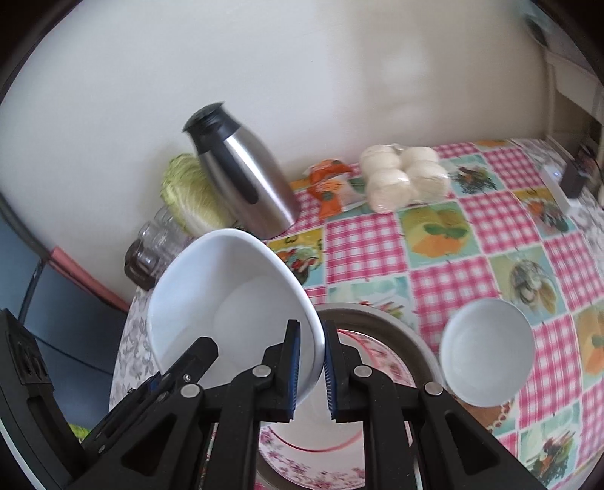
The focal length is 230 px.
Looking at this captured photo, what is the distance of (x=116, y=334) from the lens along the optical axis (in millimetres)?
1074

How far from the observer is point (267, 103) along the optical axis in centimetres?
40.4

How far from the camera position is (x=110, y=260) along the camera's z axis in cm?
88.5

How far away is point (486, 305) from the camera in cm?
19.1

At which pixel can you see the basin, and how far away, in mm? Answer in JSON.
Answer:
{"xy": [393, 332], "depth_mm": 217}

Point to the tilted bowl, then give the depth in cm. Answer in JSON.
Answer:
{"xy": [227, 313], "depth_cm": 17.1}

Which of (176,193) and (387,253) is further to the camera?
(176,193)

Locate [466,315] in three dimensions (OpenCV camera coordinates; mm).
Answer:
(171, 53, 200)

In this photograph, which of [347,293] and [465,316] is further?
[347,293]

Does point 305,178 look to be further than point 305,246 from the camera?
Yes

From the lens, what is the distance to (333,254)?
1.220ft

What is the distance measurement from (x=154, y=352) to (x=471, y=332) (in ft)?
0.963

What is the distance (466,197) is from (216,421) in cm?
44.4

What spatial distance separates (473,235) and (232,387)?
0.364 m

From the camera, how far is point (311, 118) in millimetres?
433

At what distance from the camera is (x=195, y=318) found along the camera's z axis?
0.523ft

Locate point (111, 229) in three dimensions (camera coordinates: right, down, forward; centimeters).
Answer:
(-81.4, -15.2, 70.8)

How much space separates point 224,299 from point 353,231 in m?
0.266

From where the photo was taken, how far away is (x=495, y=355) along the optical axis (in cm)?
17.9

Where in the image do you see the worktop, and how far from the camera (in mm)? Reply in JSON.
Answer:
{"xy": [434, 241], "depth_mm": 309}
